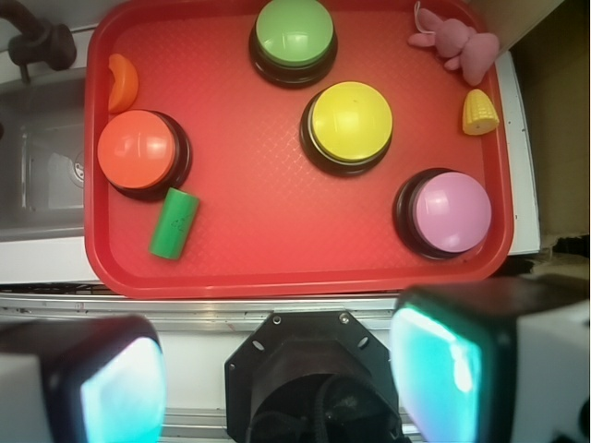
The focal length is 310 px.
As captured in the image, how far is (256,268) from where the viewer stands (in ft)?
1.048
